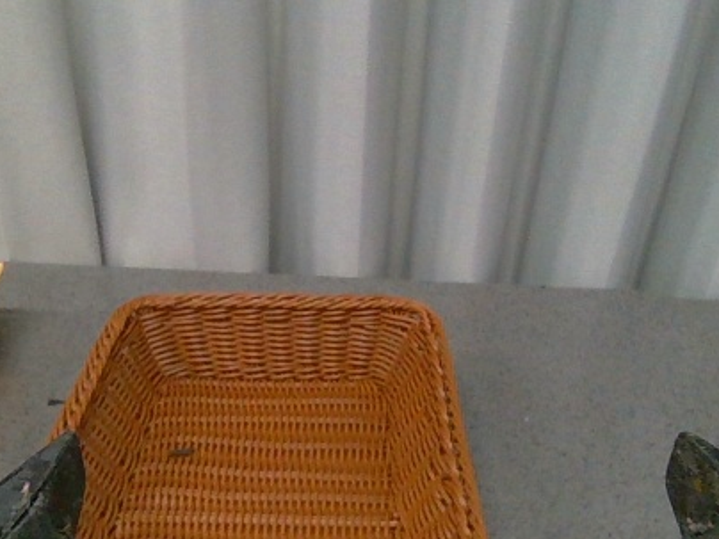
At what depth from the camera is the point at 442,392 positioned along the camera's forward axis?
45.3cm

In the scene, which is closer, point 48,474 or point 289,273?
point 48,474

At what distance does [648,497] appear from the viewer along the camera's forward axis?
0.479 m

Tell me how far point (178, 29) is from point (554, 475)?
1.499ft

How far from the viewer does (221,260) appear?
722 mm

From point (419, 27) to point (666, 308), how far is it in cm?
35.6

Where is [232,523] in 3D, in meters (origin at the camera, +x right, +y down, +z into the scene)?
(-0.077, 0.155, 0.420)

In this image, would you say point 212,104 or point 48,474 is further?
point 212,104

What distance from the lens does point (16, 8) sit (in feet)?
1.865

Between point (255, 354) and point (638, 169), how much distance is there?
38.9 cm

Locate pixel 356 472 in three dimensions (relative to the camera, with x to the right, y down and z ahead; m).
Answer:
(-0.002, 0.134, 0.465)

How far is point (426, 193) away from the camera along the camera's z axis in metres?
0.722

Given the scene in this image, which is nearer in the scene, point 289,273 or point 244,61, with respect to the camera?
point 244,61

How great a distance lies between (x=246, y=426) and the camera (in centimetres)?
49.8

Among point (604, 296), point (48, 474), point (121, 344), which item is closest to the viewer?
point (48, 474)

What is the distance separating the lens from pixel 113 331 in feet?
1.631

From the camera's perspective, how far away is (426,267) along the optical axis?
2.482ft

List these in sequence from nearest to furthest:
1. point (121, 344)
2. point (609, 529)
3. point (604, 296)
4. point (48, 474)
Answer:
point (48, 474), point (609, 529), point (121, 344), point (604, 296)

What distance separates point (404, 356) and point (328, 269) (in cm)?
22.6

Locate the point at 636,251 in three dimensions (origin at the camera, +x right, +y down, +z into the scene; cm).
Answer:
(27.5, -1.7, 73.1)

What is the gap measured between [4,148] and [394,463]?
1.500ft

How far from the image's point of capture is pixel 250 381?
1.789 ft

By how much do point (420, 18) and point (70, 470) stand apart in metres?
0.613
